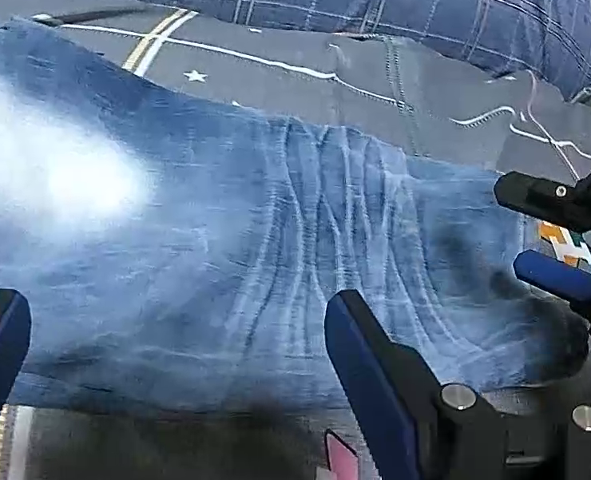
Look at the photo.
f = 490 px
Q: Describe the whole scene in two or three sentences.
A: A piece of faded blue denim, with a bunch of creases running across it, lies on a dark grey patterned cloth. More denim is visible along the top edge, and dark gripper fingers reach in from the left, the right and the bottom. The cloth has white lines, a small star and a few coloured shapes on it.
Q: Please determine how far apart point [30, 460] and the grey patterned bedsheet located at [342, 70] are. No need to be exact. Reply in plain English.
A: Roughly 364 millimeters.
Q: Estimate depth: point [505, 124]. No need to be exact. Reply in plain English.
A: The camera is 403 millimeters from point [505, 124].
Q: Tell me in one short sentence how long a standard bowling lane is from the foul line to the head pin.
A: It is 60 feet, or about 18.3 metres, long.
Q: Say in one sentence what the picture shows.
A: The picture shows creased blue denim lying on a grey patterned cloth, with dark gripper fingers at the edges of the view.
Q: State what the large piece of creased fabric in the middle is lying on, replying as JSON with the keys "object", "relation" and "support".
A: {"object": "blue denim", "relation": "on", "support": "grey patterned cloth"}
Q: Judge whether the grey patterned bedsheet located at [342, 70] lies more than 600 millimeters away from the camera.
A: Nope.
